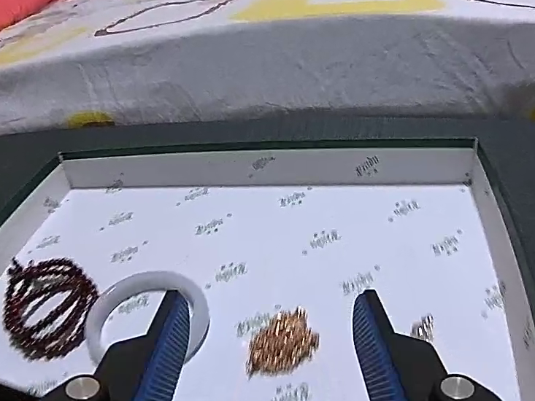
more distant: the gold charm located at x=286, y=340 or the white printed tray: white printed tray
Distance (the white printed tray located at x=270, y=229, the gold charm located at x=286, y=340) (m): 0.093
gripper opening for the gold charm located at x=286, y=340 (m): 0.036
